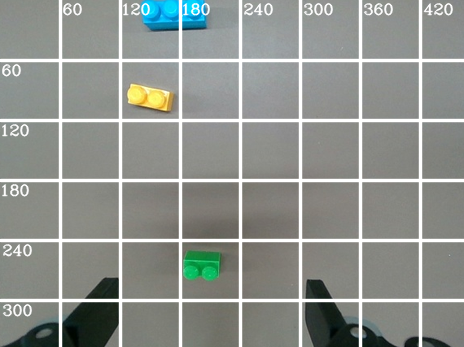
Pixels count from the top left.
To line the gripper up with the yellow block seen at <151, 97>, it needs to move 11.9 centimetres left.
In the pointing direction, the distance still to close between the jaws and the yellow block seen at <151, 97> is 33.5 centimetres.
